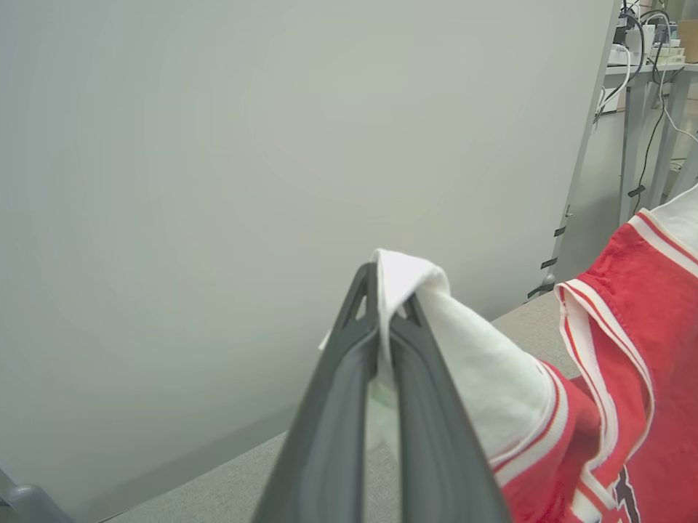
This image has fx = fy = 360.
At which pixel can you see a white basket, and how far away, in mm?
White basket not found
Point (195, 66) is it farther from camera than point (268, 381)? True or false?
False
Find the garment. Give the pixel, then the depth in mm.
(628, 378), 214 millimetres
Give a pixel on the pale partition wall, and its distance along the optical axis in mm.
(193, 182), 408 millimetres
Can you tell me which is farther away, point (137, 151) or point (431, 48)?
Point (431, 48)
